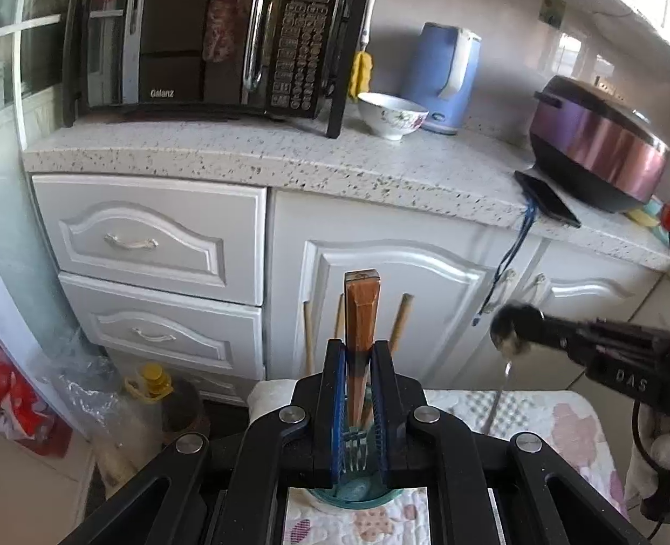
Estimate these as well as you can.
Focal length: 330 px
<question>Roughly how far is the kettle seen at (444, 76) from the microwave seen at (209, 38) in the actual scene? No need to be exact.</question>
<answer>448 mm</answer>
<question>Roughly how far is the spot at (607, 391) from the quilted table seen at (549, 422) in the actual scene? No need to be exact.</question>
<answer>465 mm</answer>
<question>Roughly how far is the spot at (410, 166) from the countertop seen at (263, 157) in the actual scene? No need to be exact.</question>
<answer>206 mm</answer>
<question>Roughly how far is the bowl seen at (392, 115) from the spot at (400, 429) in the actual scene? No need to be exact.</question>
<answer>503 mm</answer>
<question>Roughly how far is the spot at (130, 493) from the spot at (502, 335) in the actual scene? No need to be exact.</question>
<answer>235 mm</answer>
<question>Roughly how far is the spot at (476, 469) from the spot at (430, 465) in the actual scene? No need to be exact.</question>
<answer>12 mm</answer>
<question>ok so the spot at (476, 469) and the quilted table seen at (549, 422), which one is further away from the camera in this shot</question>
<answer>the quilted table seen at (549, 422)</answer>
<question>Which is closer to where the photo was taken from, the countertop seen at (263, 157) or the kettle seen at (444, 76)?</question>
<answer>the countertop</answer>
